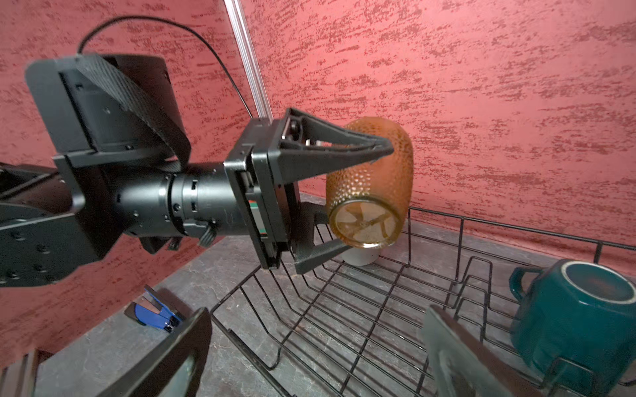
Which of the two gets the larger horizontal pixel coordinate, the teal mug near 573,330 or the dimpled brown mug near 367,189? The teal mug.
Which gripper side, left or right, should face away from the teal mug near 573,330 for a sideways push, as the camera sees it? Left.
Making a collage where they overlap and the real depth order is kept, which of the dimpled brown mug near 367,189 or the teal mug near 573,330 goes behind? The teal mug.
